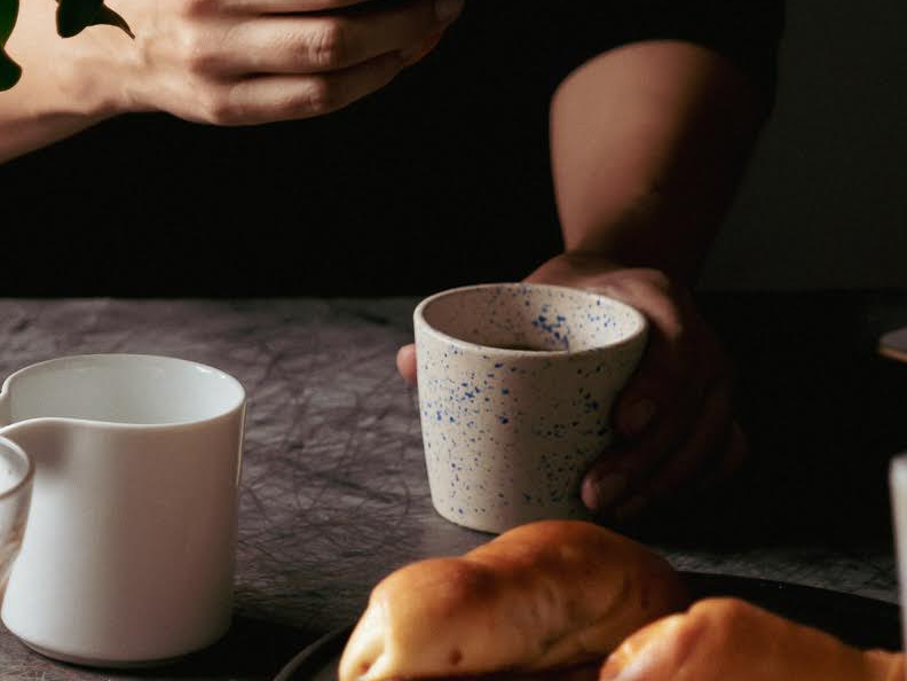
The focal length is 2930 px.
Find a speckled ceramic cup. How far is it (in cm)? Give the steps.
Location: (518, 397)
Endpoints: (472, 526), (559, 289)
Apparent size = sqrt((559 - 472)^2 + (526 - 289)^2) = 252 px
True size ≈ 8.4 cm
Depth = focal length * true size / apparent size = 2930 * 8.4 / 252 = 97.7 cm
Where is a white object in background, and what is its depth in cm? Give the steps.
Location: (125, 506)
Endpoints: (121, 666), (128, 354)
Apparent size = sqrt((128 - 121)^2 + (666 - 354)^2) = 312 px
True size ≈ 9.3 cm
Depth = focal length * true size / apparent size = 2930 * 9.3 / 312 = 87.3 cm
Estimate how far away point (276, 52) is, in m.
1.010
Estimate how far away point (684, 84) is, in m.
1.295
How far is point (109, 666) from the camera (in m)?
0.882
